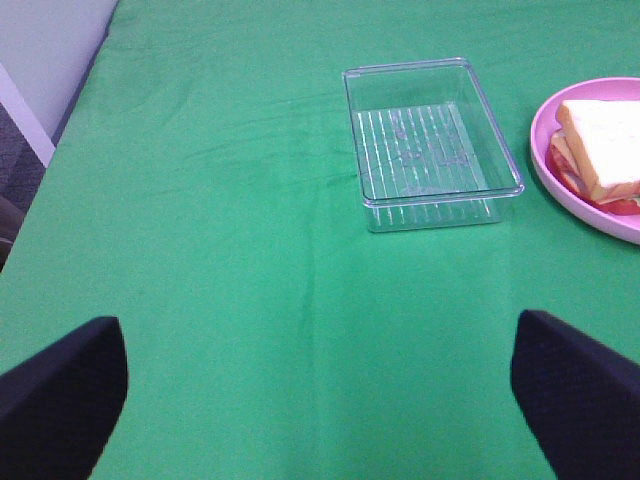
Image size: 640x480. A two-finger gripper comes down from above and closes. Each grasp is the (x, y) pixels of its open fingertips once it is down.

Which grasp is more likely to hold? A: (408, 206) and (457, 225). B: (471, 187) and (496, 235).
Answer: B

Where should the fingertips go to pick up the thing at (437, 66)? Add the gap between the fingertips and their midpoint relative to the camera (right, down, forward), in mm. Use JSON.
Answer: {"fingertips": [[458, 139], [506, 133]], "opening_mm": 47, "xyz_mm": [161, -80, 485]}

